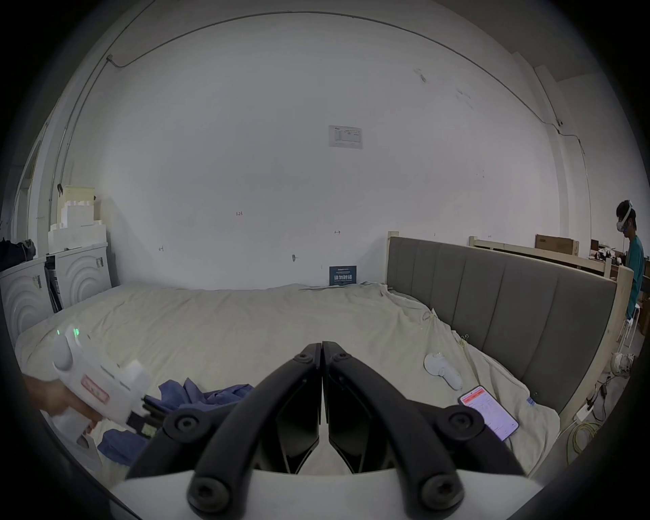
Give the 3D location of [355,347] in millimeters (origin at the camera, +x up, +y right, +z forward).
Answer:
(-258, 90, 532)

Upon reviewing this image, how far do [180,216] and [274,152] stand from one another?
29.70 inches

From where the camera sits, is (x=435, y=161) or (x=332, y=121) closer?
(x=332, y=121)

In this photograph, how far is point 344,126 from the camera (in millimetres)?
1070

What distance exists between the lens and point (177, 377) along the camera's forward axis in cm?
33.7

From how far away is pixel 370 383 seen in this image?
0.064 metres

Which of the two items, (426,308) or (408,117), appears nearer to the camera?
(426,308)

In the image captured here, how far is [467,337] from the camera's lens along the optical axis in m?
0.453

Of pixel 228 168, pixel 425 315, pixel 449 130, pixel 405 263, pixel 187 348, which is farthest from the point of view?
pixel 449 130

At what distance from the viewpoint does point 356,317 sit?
71.4cm

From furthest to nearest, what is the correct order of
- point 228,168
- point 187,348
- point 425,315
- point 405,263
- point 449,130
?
point 449,130 → point 228,168 → point 405,263 → point 425,315 → point 187,348

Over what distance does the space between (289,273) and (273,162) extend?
2.302 feet

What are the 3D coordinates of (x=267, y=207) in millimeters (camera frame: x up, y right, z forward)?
(322, -351, 1106)

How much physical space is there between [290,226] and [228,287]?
22.41 inches

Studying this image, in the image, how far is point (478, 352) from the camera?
377mm

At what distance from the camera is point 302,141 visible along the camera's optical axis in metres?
1.059

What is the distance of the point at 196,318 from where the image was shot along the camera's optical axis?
0.662m

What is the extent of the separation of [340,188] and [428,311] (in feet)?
2.819

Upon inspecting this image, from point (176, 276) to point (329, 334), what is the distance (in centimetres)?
117.2

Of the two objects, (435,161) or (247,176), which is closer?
(247,176)

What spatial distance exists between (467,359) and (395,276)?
65.5cm

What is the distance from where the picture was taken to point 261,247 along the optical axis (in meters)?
1.140

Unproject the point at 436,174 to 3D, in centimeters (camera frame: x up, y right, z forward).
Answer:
(64.9, 83.5, 120.0)
